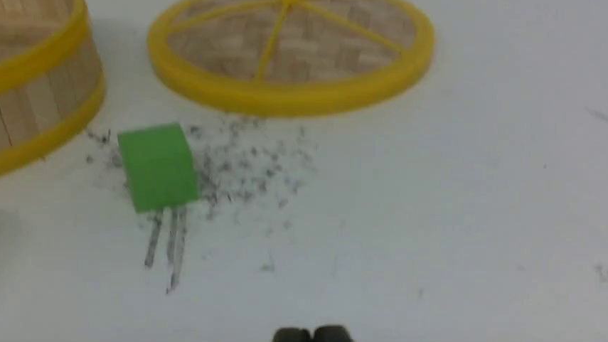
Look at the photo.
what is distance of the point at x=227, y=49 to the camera 489 mm
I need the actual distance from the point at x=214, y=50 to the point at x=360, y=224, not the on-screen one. 207 mm
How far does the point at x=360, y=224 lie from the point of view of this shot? 351 mm
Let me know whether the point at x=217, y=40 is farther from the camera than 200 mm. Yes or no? yes
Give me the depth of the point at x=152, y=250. 331 mm
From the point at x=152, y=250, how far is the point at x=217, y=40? 219 mm
